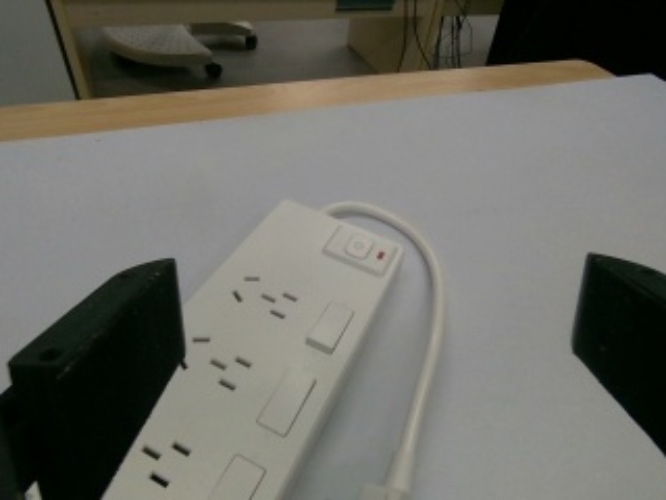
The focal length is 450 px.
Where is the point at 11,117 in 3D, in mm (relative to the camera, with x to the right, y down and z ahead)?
(-286, -118, 394)

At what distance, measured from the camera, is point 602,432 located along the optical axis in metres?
0.226

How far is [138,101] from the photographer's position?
1.432 feet

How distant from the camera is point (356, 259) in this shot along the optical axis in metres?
0.256

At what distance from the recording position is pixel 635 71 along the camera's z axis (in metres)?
0.978

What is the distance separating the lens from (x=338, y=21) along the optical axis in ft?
7.503

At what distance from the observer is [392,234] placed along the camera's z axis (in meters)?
0.313

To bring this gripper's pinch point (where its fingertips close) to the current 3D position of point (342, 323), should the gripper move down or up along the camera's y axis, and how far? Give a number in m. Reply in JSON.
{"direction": "down", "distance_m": 0.030}

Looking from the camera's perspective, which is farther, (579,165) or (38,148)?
(579,165)

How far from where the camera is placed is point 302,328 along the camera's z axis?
222 millimetres

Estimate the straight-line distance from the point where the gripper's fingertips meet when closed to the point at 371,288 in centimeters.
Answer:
13.5

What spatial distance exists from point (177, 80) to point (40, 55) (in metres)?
0.542

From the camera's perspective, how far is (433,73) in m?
0.565

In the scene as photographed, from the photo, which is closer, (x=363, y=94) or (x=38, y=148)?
(x=38, y=148)

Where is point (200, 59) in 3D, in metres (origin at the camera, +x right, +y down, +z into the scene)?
(-0.492, -0.710, 1.666)

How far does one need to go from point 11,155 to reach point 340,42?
2.005m

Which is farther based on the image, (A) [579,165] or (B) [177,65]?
(B) [177,65]

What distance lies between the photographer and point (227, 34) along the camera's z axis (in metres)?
1.945

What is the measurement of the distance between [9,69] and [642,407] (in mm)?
1533

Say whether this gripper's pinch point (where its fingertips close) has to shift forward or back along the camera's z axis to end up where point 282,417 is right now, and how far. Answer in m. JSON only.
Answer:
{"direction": "forward", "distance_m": 0.075}

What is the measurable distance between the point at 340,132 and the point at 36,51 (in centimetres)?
119.5

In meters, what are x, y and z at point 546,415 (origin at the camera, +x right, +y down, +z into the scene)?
(0.109, 0.084, 0.229)

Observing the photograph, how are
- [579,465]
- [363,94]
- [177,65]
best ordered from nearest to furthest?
1. [579,465]
2. [363,94]
3. [177,65]

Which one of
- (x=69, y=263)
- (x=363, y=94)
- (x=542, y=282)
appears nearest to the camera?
(x=69, y=263)

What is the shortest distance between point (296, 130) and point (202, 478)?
298mm

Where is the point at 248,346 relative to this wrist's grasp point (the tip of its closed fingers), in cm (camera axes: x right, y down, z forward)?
(-4.9, 3.9, 9.8)

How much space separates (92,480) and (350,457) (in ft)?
0.510
